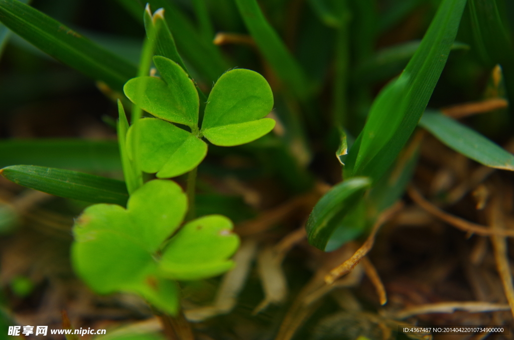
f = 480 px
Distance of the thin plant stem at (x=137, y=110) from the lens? 1.9 inches
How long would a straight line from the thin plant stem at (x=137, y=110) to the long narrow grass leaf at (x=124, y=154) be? 0.2 inches
